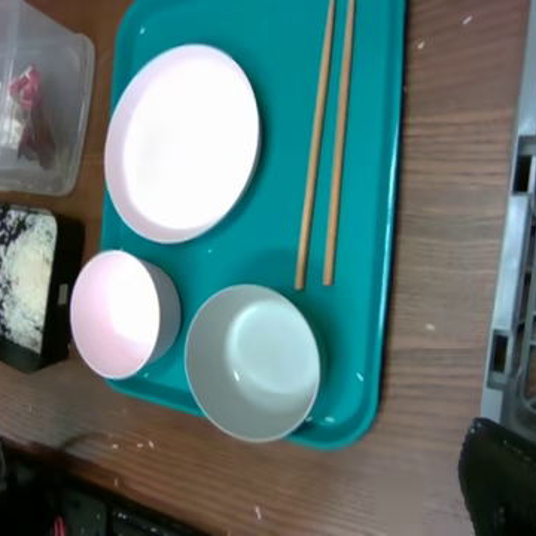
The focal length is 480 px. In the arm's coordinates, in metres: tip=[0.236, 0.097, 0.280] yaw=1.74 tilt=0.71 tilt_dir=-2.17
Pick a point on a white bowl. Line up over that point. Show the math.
White bowl: at (253, 362)
Going straight down, the gripper lands at: (445, 329)
Error right in the picture ~ -0.152 m
Error up in the picture ~ -0.035 m
Picture right, in the arm's axes = (cos(yaw), sin(yaw)) = (cos(1.74), sin(1.74)) = (-0.168, 0.986)
Picture up, in the arm's axes = (-sin(yaw), cos(yaw)) = (-0.986, -0.168)
Move = error right * picture right + error up * picture up = -0.152 * (-0.168, 0.986) + (-0.035) * (-0.986, -0.168) = (0.060, -0.144) m
New position = tip + move = (0.236, 0.097) + (0.060, -0.144) = (0.296, -0.047) m
Length of the move = sqrt(0.060**2 + (-0.144)**2) = 0.156 m
Lined up already (within 0.02 m)? 0.156 >= 0.02, so no
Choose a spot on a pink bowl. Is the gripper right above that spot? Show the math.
Pink bowl: at (124, 300)
Going straight down, the gripper lands at: (445, 329)
Error right in the picture ~ -0.299 m
Error up in the picture ~ 0.017 m
Picture right, in the arm's axes = (cos(yaw), sin(yaw)) = (cos(1.74), sin(1.74)) = (-0.168, 0.986)
Picture up, in the arm's axes = (-sin(yaw), cos(yaw)) = (-0.986, -0.168)
Move = error right * picture right + error up * picture up = -0.299 * (-0.168, 0.986) + 0.017 * (-0.986, -0.168) = (0.033, -0.298) m
New position = tip + move = (0.236, 0.097) + (0.033, -0.298) = (0.269, -0.201) m
Length of the move = sqrt(0.033**2 + (-0.298)**2) = 0.300 m
Lined up (within 0.02 m)? 0.300 >= 0.02, so no
